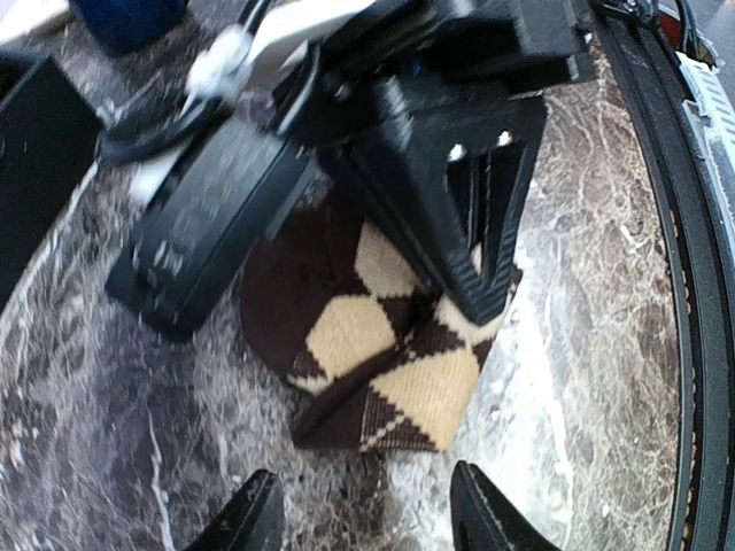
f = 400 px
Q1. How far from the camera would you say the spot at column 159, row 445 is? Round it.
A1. About 6in

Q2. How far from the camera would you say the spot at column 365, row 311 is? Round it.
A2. About 6in

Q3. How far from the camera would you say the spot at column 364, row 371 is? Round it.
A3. About 5in

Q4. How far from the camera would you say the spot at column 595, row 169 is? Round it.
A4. About 7in

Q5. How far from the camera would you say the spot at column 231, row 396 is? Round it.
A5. About 6in

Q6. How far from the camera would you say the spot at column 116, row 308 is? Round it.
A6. About 7in

